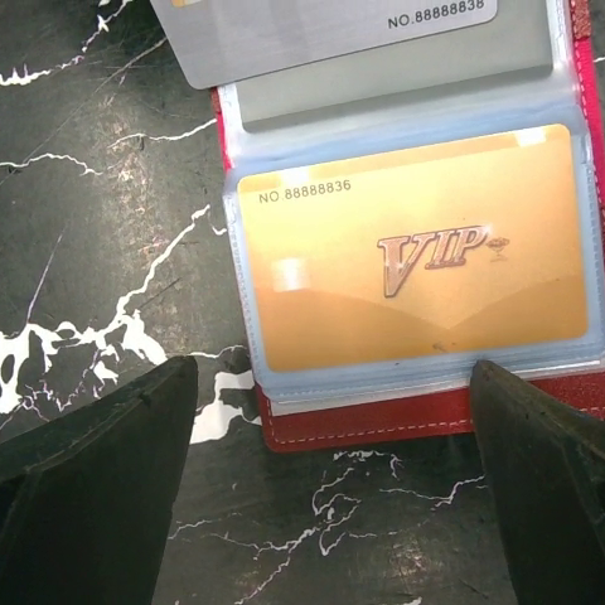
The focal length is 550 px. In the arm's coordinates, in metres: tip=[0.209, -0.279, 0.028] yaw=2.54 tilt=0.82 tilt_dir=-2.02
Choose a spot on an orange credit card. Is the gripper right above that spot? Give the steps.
Orange credit card: at (414, 246)
Going straight down, the gripper lands at: (330, 372)
Offset right in the picture ≈ 0.022 m
Offset up in the picture ≈ 0.035 m
Picture right, in the arm's axes = (cos(yaw), sin(yaw)) = (cos(2.54), sin(2.54)) = (-0.824, 0.566)
Picture up, in the arm's axes = (-sin(yaw), cos(yaw)) = (-0.566, -0.824)
Move = offset right × picture right + offset up × picture up = 0.022 × (-0.824, 0.566) + 0.035 × (-0.566, -0.824) = (-0.038, -0.016) m
New position = tip + move = (0.209, -0.279) + (-0.038, -0.016) = (0.171, -0.295) m
Distance to move = √((-0.038)² + (-0.016)²) = 0.041 m
Lined up (within 0.02 m)? 0.041 ≥ 0.02, so no
